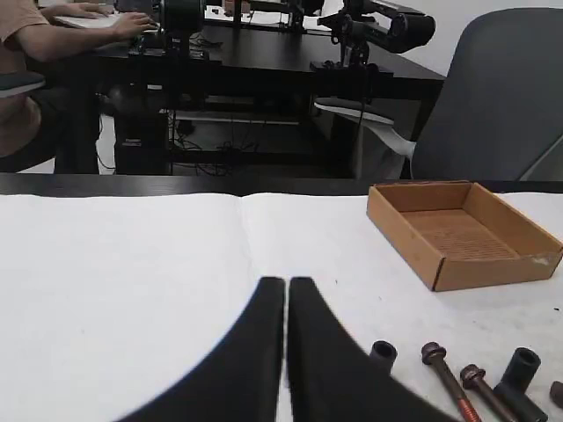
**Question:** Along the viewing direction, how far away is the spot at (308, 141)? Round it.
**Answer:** approximately 105 in

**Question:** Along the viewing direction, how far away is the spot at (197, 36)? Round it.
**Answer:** approximately 60 in

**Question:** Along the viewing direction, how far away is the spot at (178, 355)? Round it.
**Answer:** approximately 12 in

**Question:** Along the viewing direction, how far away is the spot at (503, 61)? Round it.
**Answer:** approximately 41 in

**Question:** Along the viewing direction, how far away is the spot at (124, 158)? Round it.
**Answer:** approximately 59 in

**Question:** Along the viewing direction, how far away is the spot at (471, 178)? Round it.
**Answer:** approximately 41 in

